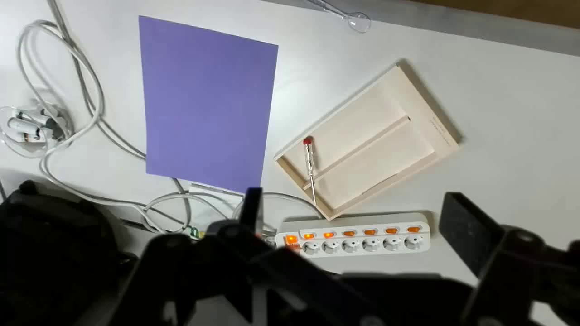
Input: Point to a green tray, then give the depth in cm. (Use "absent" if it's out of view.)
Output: absent
Input: Find a shallow beige tray. Give the pixel, then the depth in cm. (Use "absent" if it's out of view.)
Output: column 421, row 113, 55.7 cm
